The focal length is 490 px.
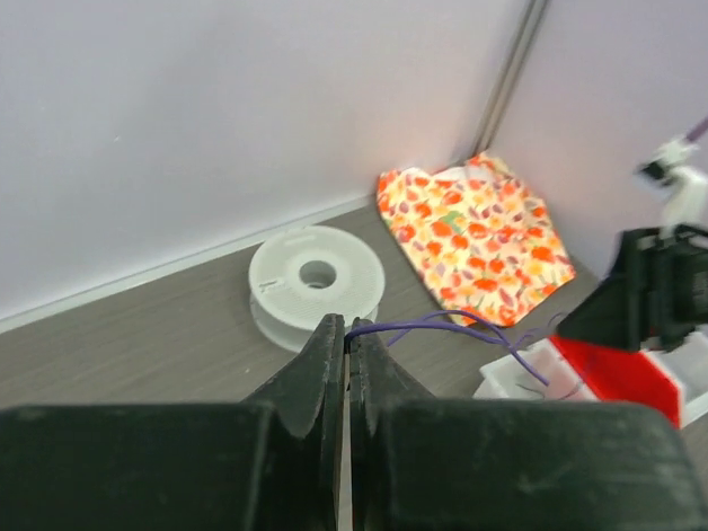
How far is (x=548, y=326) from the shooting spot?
0.803 m

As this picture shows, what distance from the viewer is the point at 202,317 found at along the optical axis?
28.52 inches

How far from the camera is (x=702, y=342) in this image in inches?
28.43

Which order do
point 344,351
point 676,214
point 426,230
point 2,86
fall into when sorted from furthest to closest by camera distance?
point 426,230 → point 2,86 → point 676,214 → point 344,351

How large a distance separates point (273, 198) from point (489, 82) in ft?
1.577

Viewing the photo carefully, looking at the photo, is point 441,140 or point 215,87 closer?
point 215,87

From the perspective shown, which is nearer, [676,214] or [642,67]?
[676,214]

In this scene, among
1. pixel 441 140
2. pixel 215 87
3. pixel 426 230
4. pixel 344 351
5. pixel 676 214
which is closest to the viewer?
pixel 344 351

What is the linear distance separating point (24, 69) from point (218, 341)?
1.311 feet

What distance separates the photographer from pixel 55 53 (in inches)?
20.15

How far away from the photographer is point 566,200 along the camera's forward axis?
943 mm

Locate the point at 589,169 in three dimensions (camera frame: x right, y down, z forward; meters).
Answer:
(0.427, -0.174, 0.882)

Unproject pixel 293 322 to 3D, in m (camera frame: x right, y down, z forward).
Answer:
(-0.082, 0.078, 0.660)

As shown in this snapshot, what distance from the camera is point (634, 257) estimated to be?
14.97 inches

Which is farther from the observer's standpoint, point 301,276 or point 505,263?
point 505,263

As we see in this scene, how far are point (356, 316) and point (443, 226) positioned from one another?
312mm

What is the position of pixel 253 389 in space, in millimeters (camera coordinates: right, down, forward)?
(-137, 168, 660)

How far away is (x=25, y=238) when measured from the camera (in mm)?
632

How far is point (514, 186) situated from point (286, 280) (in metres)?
0.551

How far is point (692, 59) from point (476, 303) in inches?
18.28

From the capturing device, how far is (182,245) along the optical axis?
2.587ft

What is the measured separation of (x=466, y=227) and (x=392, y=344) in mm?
298

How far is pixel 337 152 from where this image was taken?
2.780ft
